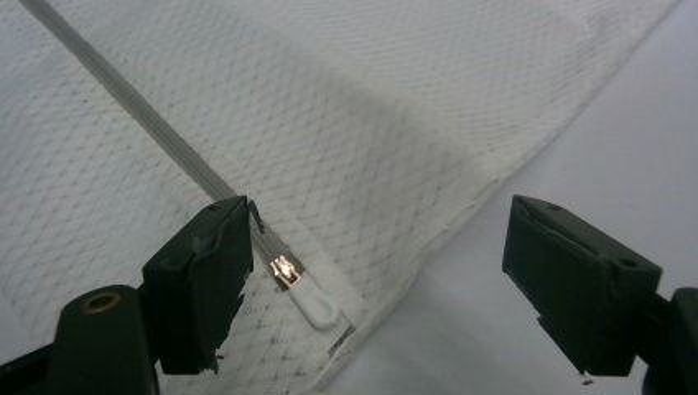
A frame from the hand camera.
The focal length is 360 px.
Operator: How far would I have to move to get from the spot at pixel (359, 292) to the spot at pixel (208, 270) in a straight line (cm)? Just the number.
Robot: 7.2
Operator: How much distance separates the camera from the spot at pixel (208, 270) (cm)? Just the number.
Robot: 7.4
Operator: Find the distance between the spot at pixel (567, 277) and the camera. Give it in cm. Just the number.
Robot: 7.5
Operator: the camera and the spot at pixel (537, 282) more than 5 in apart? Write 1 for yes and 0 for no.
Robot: 0
